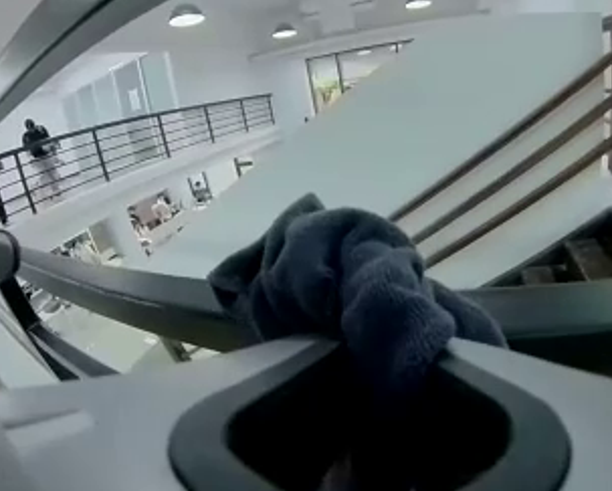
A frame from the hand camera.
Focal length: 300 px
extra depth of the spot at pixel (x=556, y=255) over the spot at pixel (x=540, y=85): 22 centimetres
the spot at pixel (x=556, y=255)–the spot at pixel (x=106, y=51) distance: 619 centimetres
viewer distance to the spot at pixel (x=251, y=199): 205 centimetres
